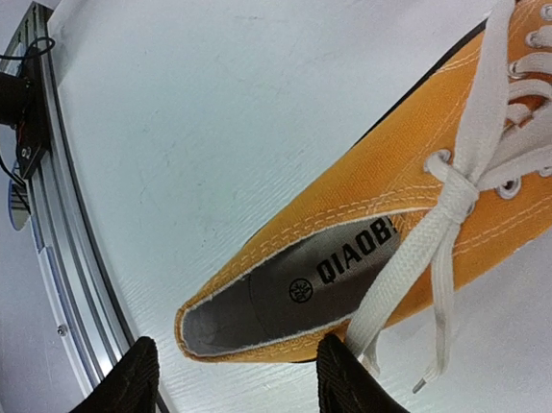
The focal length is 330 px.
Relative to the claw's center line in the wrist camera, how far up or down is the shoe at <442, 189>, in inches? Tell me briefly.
Around 2.0 in up, I think.
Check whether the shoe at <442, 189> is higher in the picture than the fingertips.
Yes.
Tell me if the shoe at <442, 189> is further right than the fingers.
yes
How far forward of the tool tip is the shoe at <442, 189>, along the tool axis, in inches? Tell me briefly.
Still 0.4 in.
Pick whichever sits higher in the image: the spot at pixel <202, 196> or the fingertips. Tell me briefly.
The spot at pixel <202, 196> is higher in the image.
